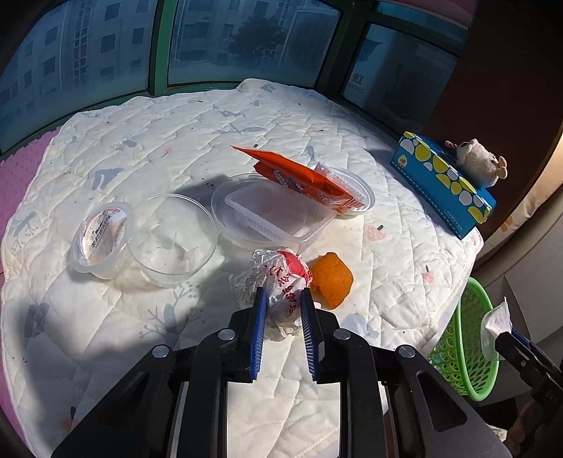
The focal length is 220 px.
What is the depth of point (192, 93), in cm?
45.0
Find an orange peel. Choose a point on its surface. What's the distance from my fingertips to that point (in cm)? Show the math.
Where the fingertips would meet: at (280, 296), depth ≈ 13.1 cm
Orange peel: at (333, 280), depth ≈ 17.0 cm
Forward = object depth - fingertip depth = 17.0 - 13.1 = 3.9 cm
Right of the fingertips ≈ 4.2 cm
Down from the fingertips ≈ -0.2 cm
Total distance = √(forward² + right² + down²) = √(3.9² + 4.2² + (-0.2)²) = 5.7 cm
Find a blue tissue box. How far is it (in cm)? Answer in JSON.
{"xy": [443, 183], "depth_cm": 29.5}
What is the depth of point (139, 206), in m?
0.19
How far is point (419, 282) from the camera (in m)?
0.22
